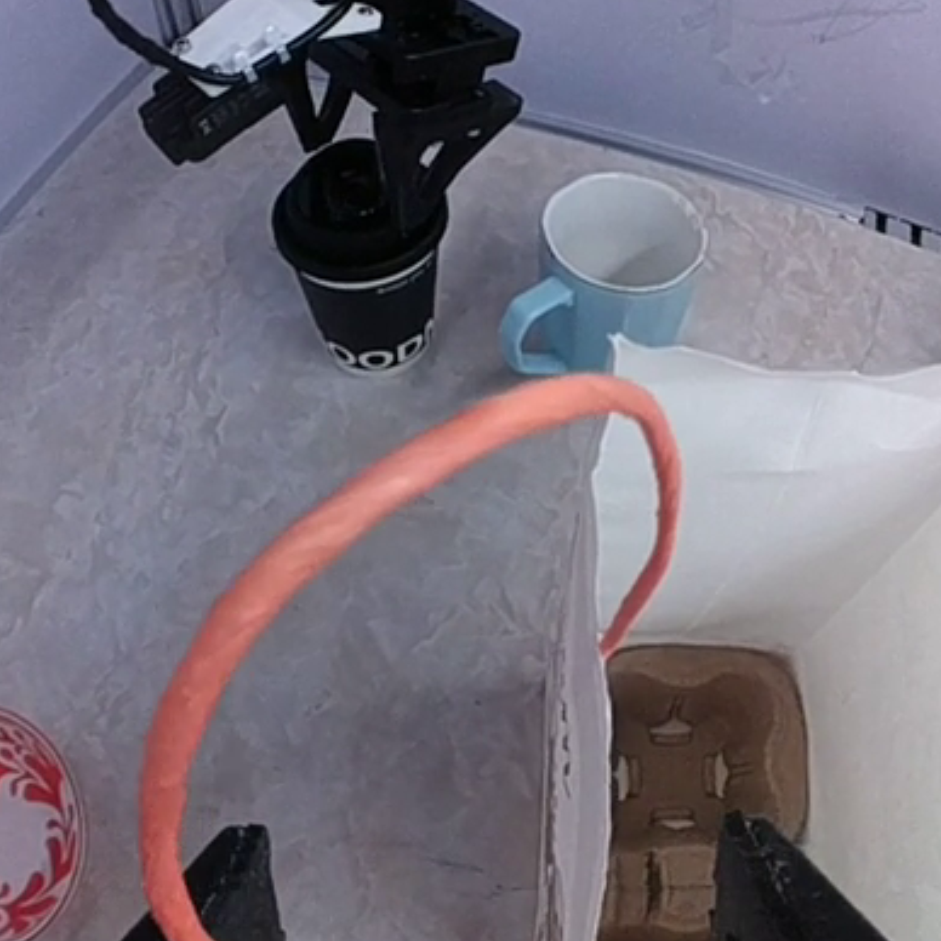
To align with the gripper, the light-blue mug must be shifted in the image frame to the left.
Along the camera's depth axis, the light-blue mug relative to the white paper bag at <910, 534> is farther.
To align with the gripper, the white paper bag at <910, 534> must be shifted in the image frame to the left.
Along the image's vertical axis, the white paper bag at <910, 534> is displaced from the light-blue mug in this direction: down.
